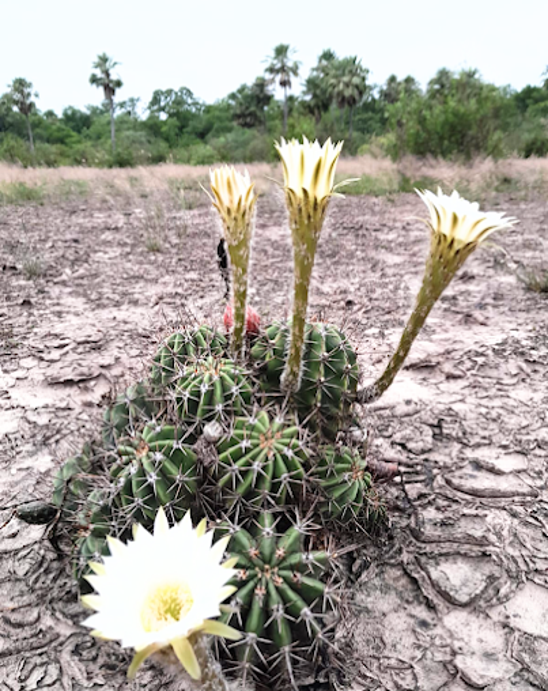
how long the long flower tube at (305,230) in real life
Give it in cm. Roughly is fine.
18

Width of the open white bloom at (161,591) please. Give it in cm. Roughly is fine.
9

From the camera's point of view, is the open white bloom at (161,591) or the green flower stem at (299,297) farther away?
green flower stem

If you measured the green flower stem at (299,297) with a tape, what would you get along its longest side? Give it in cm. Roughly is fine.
13

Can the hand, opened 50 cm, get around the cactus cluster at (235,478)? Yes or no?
yes

